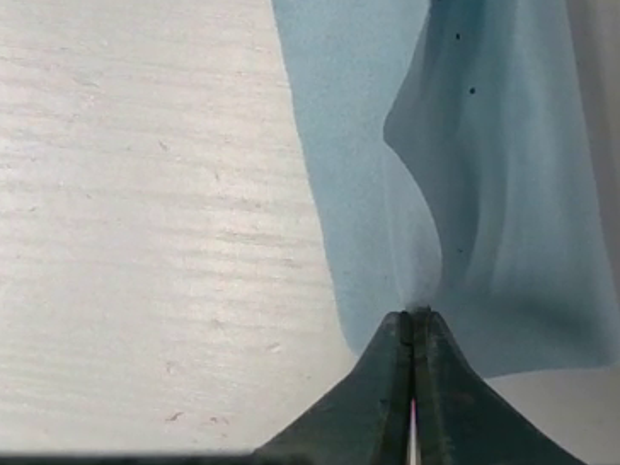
**Question:** what is distance between the cloth at <447, 48> and the surface at <227, 244>
[mm]
**Answer:** 69

**Question:** How much is the distance from the surface at <80, 309> to the surface at <145, 160> (mm)?
**Answer:** 42

**Question:** Would you say the cloth at <447, 48> lies more than 100 mm from where the camera is? Answer yes or no.
**Answer:** Yes.

**Question:** Who is nearer to the camera, the surface at <80, 309> or the surface at <552, 324>?
**Answer:** surface at <552, 324>

**Question:** How far does the surface at <619, 142> lie from the point of view of this shot (mm)?
**Answer:** 149

**Question:** please estimate depth for the surface at <227, 244>
[mm]
**Answer:** 179

**Question:** From where the camera is, is the surface at <368, 447> the more distant one compared to the surface at <353, 9>? Answer yes or no.
**Answer:** No.

**Question:** Could you work out the distance between the surface at <353, 9> and the surface at <552, 324> (mm)?
**Answer:** 81

